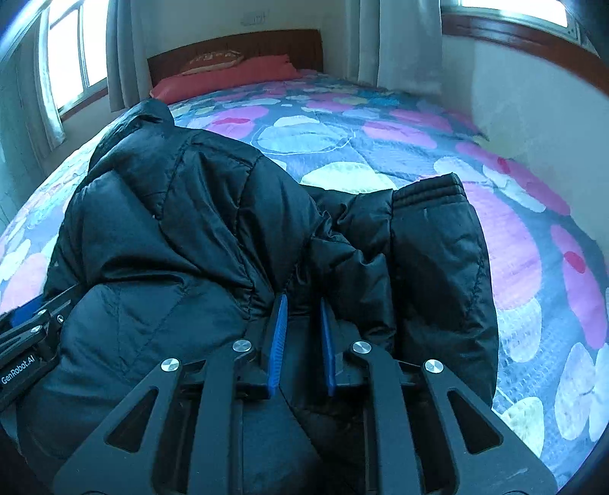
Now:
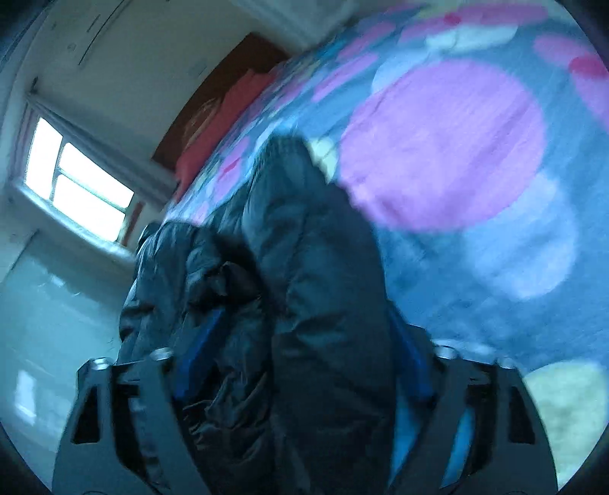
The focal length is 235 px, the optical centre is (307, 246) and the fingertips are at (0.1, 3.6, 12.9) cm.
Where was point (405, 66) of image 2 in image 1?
[466, 174]
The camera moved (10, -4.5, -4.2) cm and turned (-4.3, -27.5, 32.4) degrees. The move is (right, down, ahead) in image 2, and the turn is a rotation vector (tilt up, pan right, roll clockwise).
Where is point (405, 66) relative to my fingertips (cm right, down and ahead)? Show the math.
Same point in image 1: (466, 174)
Lens distortion: too large to triangulate
Depth ~ 16.6 cm
Right of the camera ~ 9.7 cm
Down from the camera ~ -17.8 cm
Offset = (right, down, depth) - fingertips = (9.7, -17.8, 16.6) - (0.1, 3.6, 12.9) = (9.6, -21.4, 3.7) cm
Would the fingertips close on that exact spot? no
